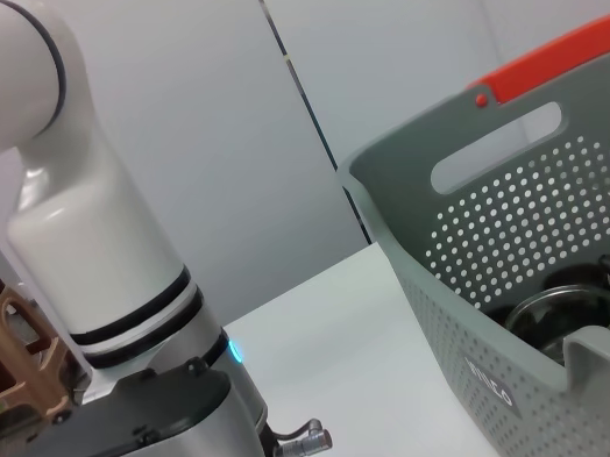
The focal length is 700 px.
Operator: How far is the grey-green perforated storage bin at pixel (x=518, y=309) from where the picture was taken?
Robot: 50.0 cm.
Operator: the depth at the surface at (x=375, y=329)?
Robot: 64.6 cm.
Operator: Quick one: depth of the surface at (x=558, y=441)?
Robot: 30.9 cm.
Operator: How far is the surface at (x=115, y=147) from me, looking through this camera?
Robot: 79.4 cm.
